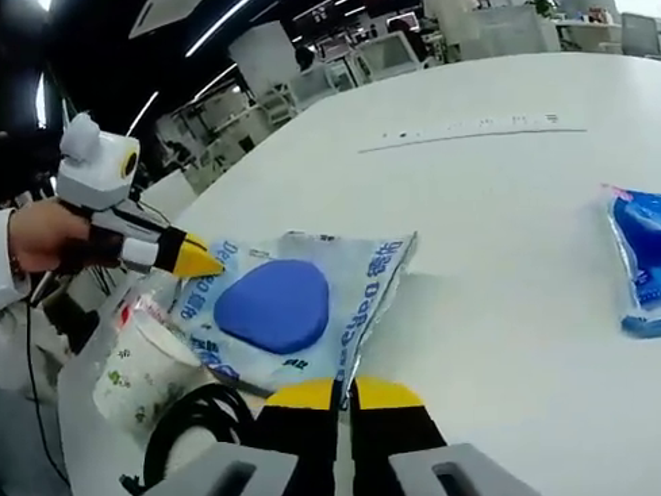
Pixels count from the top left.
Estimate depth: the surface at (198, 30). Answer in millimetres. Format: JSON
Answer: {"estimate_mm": 3404}
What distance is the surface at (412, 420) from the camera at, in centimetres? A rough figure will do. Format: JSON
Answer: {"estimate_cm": 7}
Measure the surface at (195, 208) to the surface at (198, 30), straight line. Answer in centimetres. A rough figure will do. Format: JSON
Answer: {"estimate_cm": 499}
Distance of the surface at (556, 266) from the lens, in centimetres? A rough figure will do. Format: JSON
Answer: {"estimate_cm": 12}
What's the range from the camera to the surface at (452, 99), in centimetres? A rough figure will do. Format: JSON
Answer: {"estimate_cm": 40}
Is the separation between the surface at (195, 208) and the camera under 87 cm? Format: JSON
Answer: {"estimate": true}
